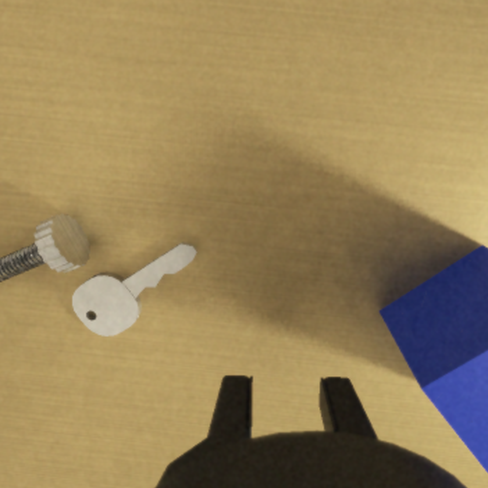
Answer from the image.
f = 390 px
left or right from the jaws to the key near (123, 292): Left
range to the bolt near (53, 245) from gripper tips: 9 cm
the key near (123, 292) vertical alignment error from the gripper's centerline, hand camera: 2 cm up
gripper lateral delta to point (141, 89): 5 cm to the left
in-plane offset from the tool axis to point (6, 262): 9 cm to the left, then 4 cm up
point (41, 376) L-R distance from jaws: 10 cm to the left
